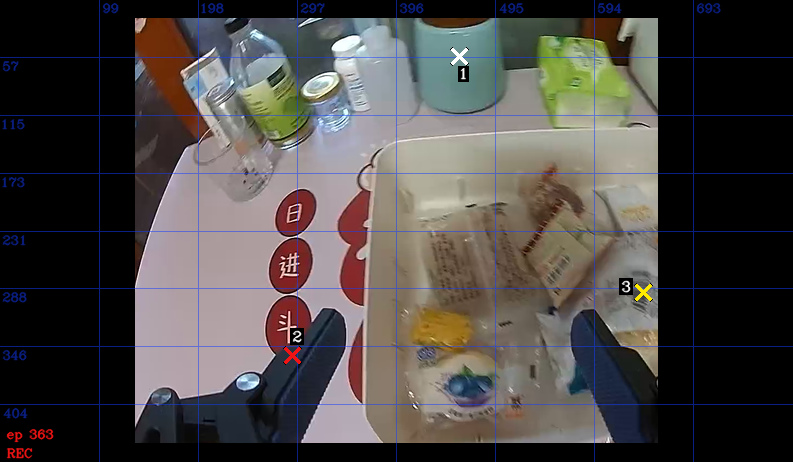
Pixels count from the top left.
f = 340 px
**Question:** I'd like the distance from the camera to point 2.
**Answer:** 8.7 centimeters.

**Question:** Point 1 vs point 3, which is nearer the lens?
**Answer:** Point 3.

